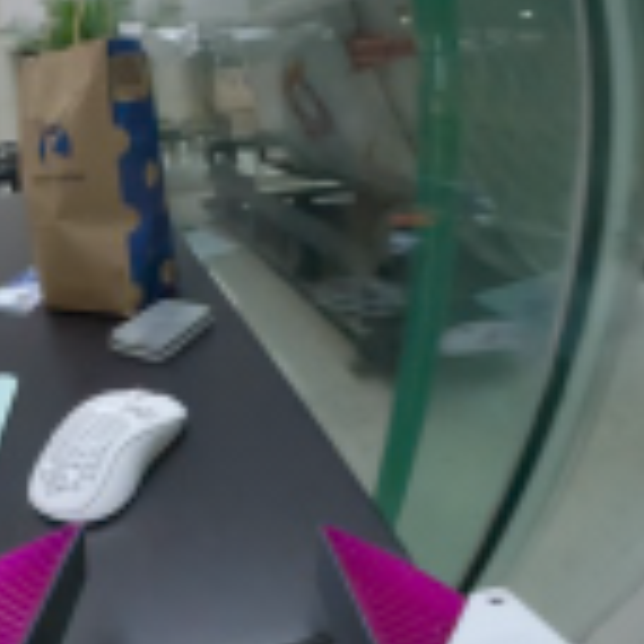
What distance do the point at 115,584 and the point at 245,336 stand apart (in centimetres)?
28.9

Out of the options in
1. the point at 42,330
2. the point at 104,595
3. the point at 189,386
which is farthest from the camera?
the point at 42,330

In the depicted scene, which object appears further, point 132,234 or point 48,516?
point 132,234

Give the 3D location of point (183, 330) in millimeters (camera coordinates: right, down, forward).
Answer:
(-129, 7, 451)

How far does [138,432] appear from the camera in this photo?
0.939 feet

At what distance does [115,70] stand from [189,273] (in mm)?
286

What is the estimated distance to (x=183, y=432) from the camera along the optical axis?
1.095ft

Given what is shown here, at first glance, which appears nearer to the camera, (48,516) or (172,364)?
(48,516)

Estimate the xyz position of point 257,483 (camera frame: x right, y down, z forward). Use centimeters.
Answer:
(-3.8, 10.0, 29.5)

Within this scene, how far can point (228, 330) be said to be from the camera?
0.483 m

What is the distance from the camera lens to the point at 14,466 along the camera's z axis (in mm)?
280

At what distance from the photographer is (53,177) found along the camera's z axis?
0.438 metres

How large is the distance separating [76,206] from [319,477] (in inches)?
14.22

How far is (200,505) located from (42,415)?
0.163 meters

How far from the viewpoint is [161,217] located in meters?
0.504

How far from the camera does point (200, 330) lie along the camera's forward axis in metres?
0.475

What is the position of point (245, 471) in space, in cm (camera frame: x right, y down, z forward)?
(-4.6, 9.5, 30.4)

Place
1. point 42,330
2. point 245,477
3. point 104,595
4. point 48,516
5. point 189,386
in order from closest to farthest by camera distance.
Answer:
point 104,595 → point 48,516 → point 245,477 → point 189,386 → point 42,330

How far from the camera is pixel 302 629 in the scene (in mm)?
201

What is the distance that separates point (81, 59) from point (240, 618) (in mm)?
479

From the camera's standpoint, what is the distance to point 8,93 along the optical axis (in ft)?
18.150

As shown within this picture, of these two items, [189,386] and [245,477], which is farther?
[189,386]

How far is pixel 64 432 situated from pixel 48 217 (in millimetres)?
285
